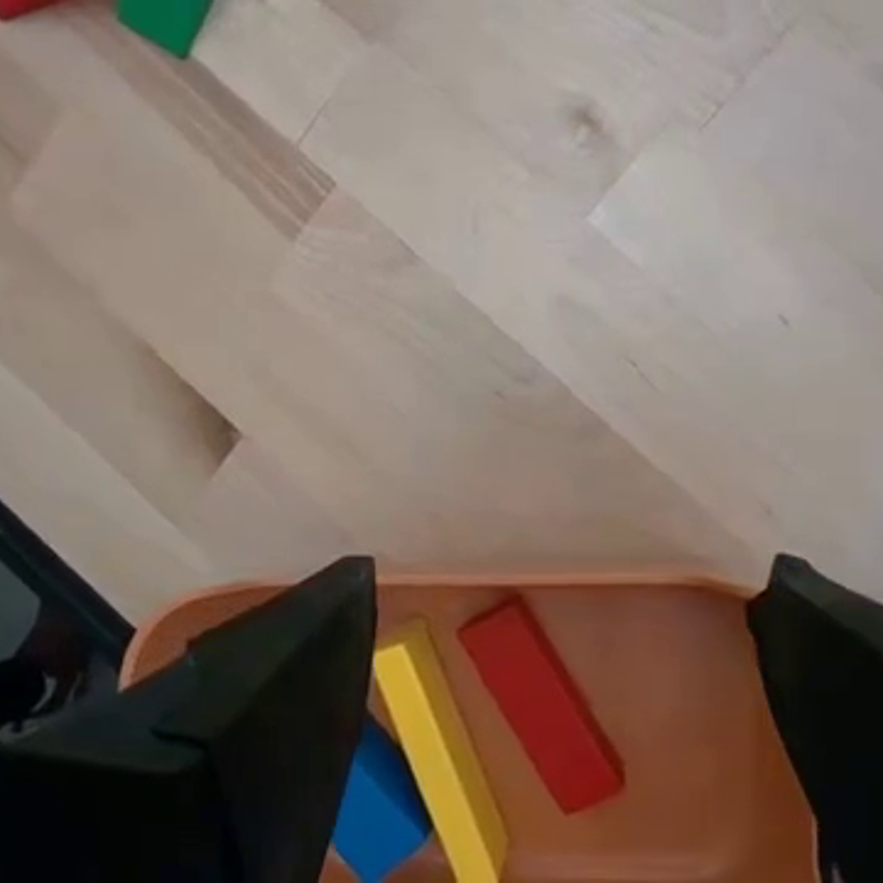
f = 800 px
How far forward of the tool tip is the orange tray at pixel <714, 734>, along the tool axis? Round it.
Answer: Around 13 cm.
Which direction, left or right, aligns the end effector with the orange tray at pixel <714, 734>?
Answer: Right.
